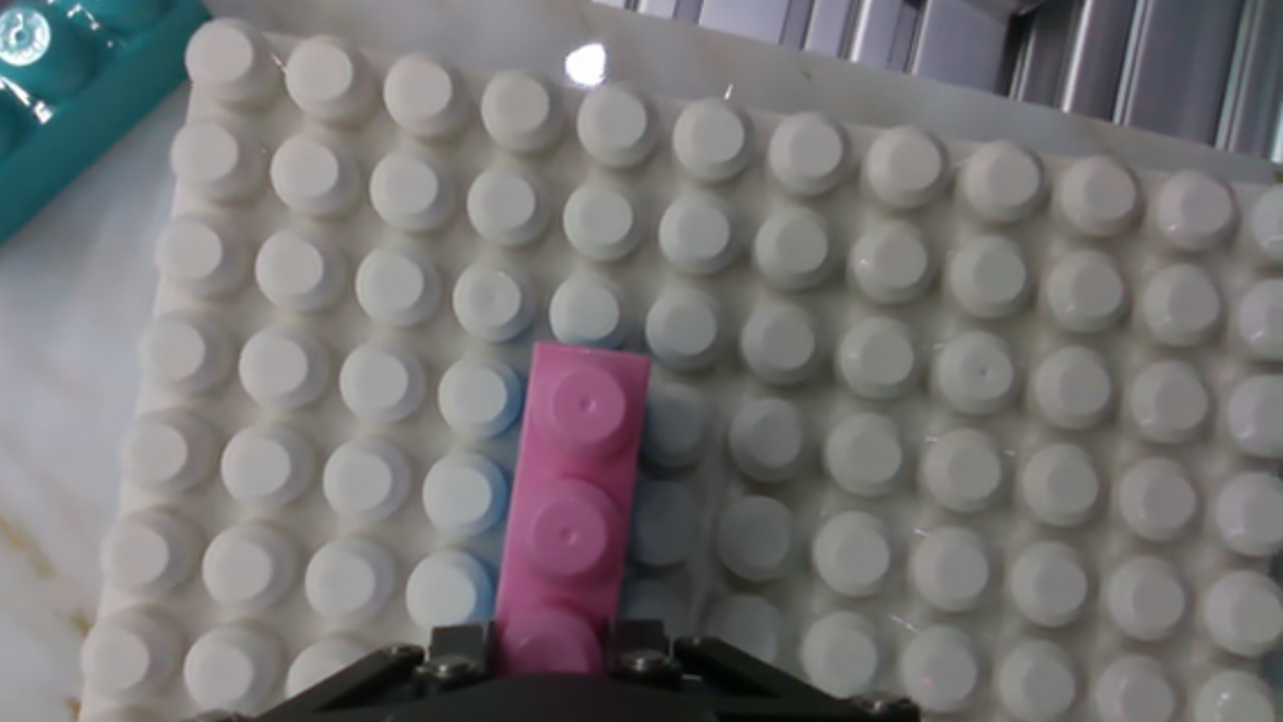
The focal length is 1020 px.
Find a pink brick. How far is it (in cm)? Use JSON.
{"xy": [571, 499], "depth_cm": 25.7}
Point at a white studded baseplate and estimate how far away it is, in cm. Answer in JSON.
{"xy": [953, 322], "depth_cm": 33.6}
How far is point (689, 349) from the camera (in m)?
0.330
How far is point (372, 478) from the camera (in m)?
0.324
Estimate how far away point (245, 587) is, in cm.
32.0
